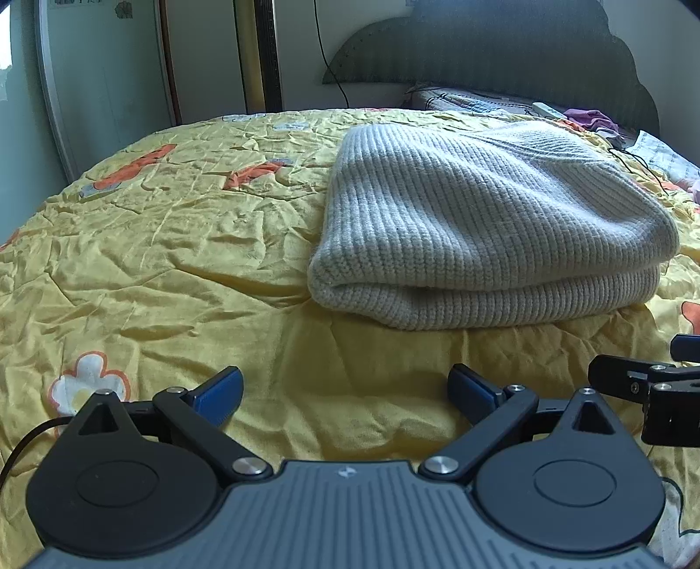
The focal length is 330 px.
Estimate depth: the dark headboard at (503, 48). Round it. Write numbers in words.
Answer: Forty-three inches.
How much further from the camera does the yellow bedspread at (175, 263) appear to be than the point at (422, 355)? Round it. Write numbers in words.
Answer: Three inches.
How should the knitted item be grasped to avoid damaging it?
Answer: Gently, without snagging the knit
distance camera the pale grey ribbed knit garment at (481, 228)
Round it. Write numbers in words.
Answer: Six inches.
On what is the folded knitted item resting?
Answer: The folded knitted item is resting on a yellow bedspread.
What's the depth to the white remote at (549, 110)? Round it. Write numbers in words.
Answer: Thirty-six inches.
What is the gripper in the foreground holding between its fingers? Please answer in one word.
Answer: Nothing
